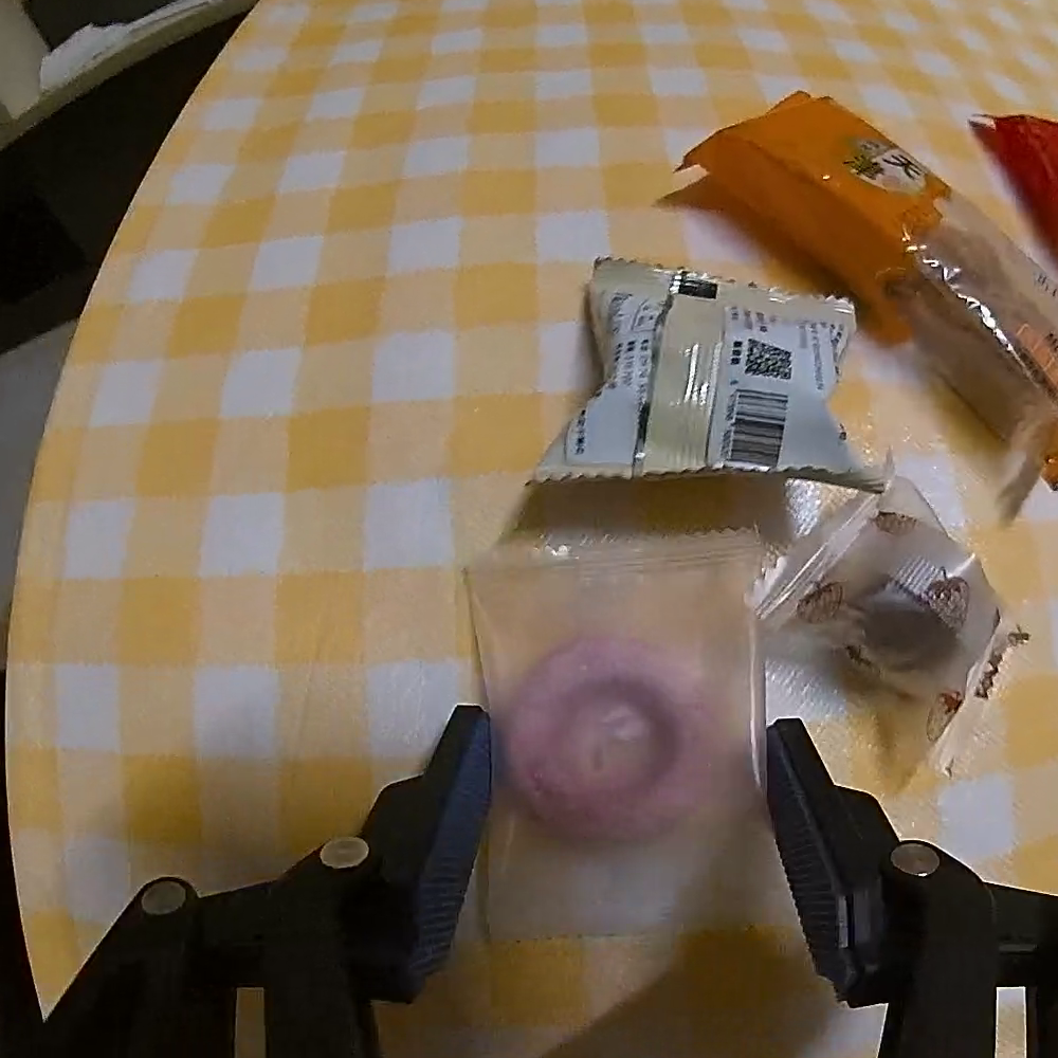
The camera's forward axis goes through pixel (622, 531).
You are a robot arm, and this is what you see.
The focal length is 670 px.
Express the location of the orange packet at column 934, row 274 relative to the camera as a 3D vector in mm, with the axes being x right, y forward, z up.
74, 135, 64
Can you work out the 3D position of the pink doughnut relative to the camera? Please use x right, y forward, z up and give the numbers in mm.
-2, 114, -31
